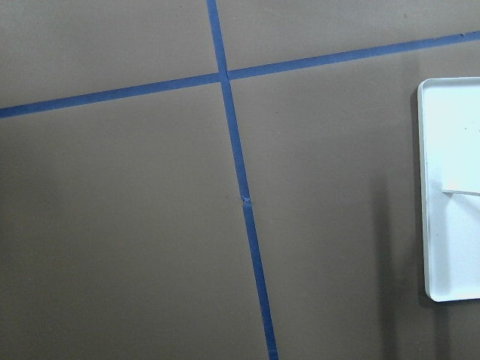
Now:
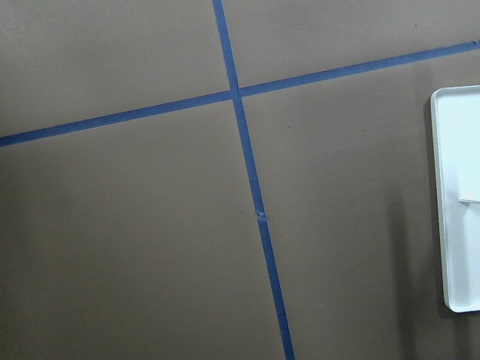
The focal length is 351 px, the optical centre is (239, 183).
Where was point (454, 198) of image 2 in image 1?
[438, 189]
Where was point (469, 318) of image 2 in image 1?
[449, 308]
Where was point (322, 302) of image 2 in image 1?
[305, 289]
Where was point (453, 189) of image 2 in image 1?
[436, 179]
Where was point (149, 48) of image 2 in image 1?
[136, 26]
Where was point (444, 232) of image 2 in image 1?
[427, 222]
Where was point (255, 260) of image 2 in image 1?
[239, 245]
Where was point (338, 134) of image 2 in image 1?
[326, 121]
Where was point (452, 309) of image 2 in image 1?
[432, 299]
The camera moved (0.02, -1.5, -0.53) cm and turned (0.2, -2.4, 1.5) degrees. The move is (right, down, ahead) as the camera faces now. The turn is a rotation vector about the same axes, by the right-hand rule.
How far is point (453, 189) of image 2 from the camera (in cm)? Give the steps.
In image 1: (436, 179)
Lens distortion: small
With the camera's turn undone = (436, 179) rotated by (-0.2, 2.4, -1.5) degrees = (456, 175)
Parallax in y = 175 - 189 = -14 px
Pixels from centre = 175 - 183 = -8 px
Depth = (focal length * move down - pixels from centre * move ahead) / parallax = (351 * (-1.5) - (-8) * (-0.53)) / (-14) = (-526.5 - 4.24) / (-14) = -530.74 / (-14) = 37.9 cm
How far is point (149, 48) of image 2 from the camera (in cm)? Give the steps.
In image 1: (136, 26)
Lens distortion: small
With the camera's turn undone = (136, 26) rotated by (-0.2, 2.4, -1.5) degrees = (148, 32)
Parallax in y = 32 - 48 = -16 px
Pixels from centre = 32 - 183 = -151 px
Depth = (focal length * move down - pixels from centre * move ahead) / parallax = (351 * (-1.5) - (-151) * (-0.53)) / (-16) = (-526.5 - 80.03) / (-16) = -606.53 / (-16) = 37.9 cm
